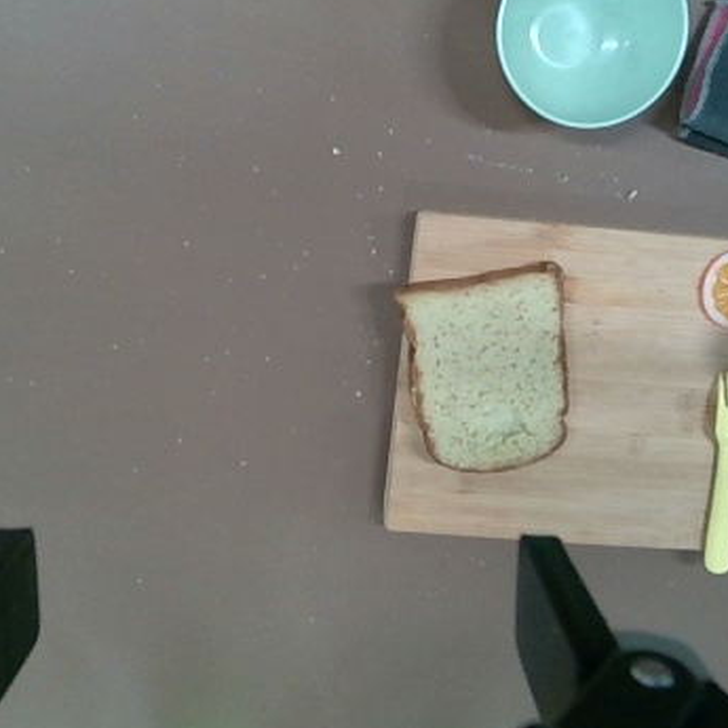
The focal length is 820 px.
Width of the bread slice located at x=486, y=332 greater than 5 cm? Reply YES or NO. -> YES
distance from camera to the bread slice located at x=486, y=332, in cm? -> about 55.7 cm
